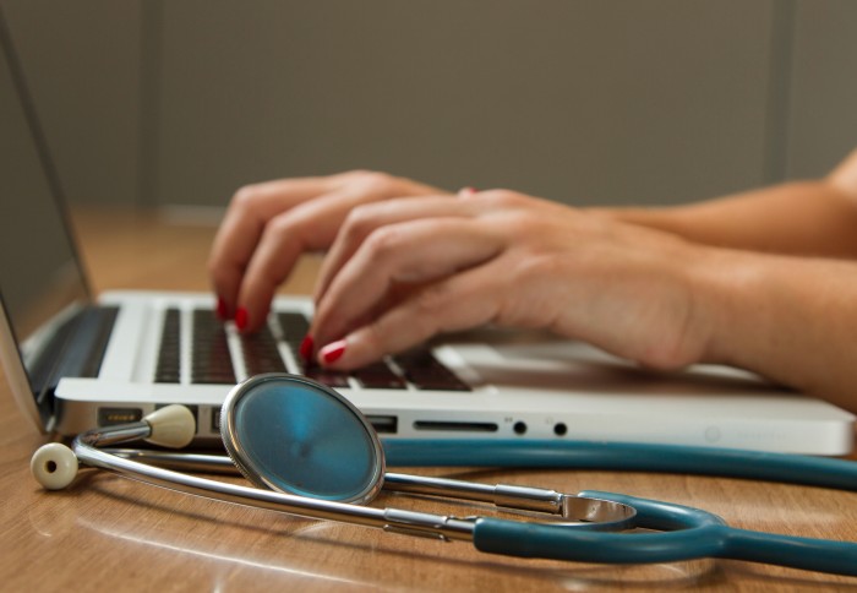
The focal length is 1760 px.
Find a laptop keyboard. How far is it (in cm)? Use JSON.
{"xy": [273, 360], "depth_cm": 70.1}
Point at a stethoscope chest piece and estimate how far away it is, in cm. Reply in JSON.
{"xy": [301, 439], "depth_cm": 51.6}
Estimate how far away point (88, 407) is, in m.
0.572
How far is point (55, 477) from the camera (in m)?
0.516
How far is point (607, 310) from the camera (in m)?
0.677
